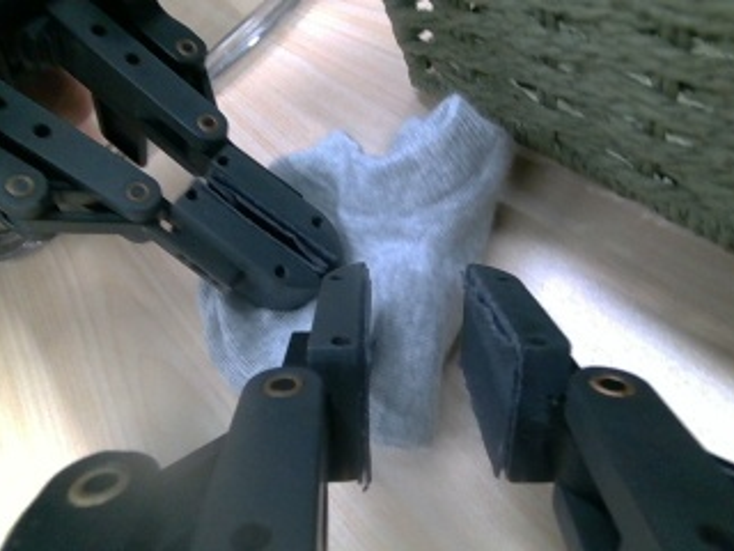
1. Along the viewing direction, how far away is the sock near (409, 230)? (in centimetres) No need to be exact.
12
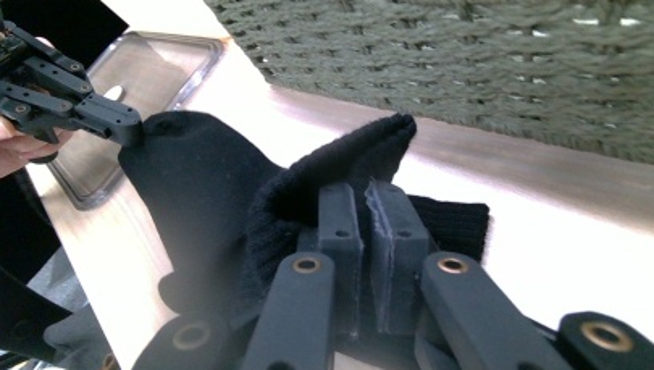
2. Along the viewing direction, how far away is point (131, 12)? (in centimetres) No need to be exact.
45
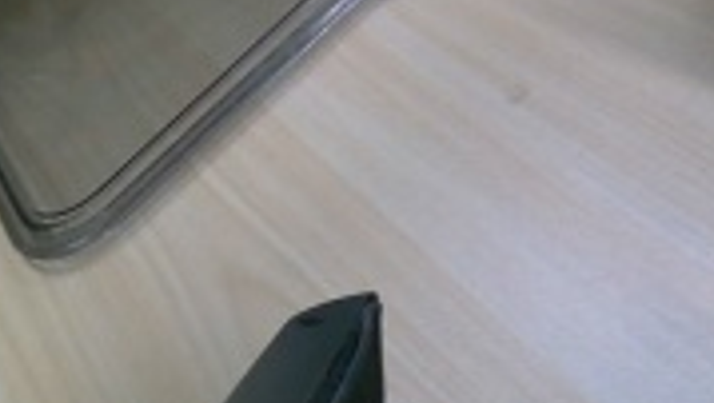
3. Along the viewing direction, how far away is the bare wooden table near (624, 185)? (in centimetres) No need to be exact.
17
